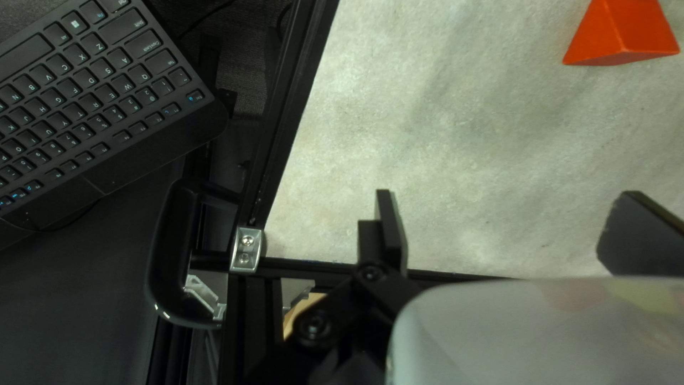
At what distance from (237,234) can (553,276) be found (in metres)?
0.344

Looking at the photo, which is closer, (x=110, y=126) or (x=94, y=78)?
(x=94, y=78)

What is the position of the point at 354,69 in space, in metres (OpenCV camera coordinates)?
(0.007, -0.071, 0.218)

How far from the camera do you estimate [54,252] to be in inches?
25.10

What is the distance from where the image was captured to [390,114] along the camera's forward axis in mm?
242

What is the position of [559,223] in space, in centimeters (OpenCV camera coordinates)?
(20.3, 2.8, 35.5)

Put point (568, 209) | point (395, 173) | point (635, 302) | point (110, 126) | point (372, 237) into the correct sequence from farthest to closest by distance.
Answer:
point (110, 126) > point (568, 209) > point (395, 173) > point (372, 237) > point (635, 302)

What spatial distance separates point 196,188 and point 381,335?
0.338m

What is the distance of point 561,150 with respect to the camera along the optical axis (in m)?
0.293

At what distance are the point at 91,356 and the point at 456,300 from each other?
0.663 metres

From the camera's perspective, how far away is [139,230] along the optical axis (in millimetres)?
703

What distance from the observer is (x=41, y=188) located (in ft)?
1.333

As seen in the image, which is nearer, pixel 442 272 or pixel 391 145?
pixel 391 145

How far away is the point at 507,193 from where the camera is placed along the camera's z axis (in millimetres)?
313

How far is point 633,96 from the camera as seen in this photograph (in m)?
0.271

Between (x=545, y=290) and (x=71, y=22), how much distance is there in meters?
0.393

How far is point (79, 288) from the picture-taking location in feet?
2.016
